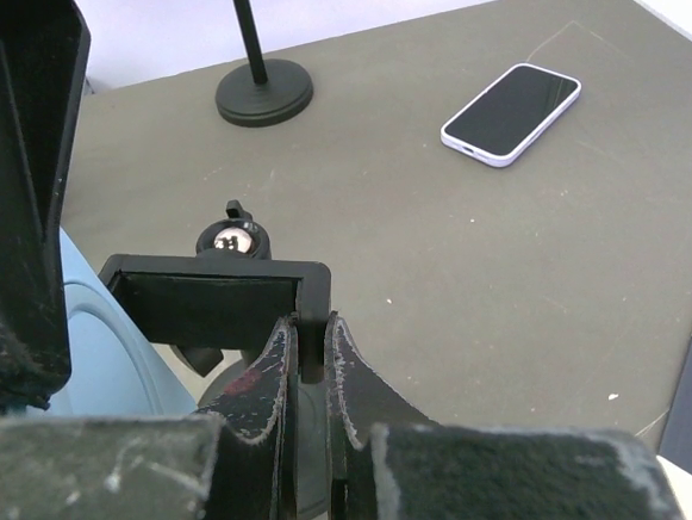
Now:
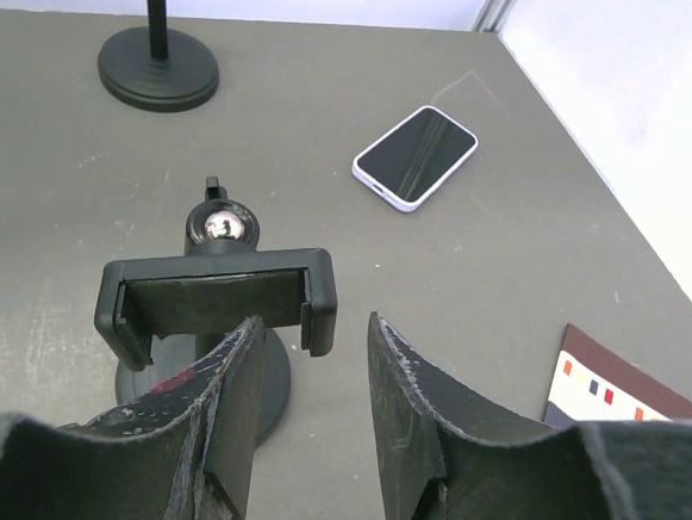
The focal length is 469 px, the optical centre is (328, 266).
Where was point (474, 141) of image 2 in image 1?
[577, 85]
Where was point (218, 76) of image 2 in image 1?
[312, 87]
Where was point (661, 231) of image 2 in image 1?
out of view
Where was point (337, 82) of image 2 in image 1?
[424, 66]
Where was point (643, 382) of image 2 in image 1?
out of view
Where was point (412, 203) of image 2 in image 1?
[506, 157]
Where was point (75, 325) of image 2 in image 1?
hidden
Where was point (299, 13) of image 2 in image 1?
[386, 18]
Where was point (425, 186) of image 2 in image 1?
[521, 138]
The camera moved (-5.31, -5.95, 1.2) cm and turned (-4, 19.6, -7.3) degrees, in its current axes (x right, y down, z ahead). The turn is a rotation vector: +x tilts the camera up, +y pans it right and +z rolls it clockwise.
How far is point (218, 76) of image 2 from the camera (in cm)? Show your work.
Match in image 1: (312, 87)
Lens distortion: small
Corrected for the turn = (312, 87) rotated by (4, -19.6, 7.3) degrees = (168, 23)
Shift in y = 23 - 76 = -53 px
Pixels from centre = 23 - 266 = -243 px
Depth = (focal length * move down - pixels from centre * move ahead) / shift = (469 * (-5.95) - (-243) * 1.2) / (-53) = (-2790.55 - (-291.6)) / (-53) = -2498.95 / (-53) = 47.1 cm
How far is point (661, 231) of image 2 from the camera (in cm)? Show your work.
Match in image 1: out of view, so can't triangulate
Depth ~ 51.6 cm
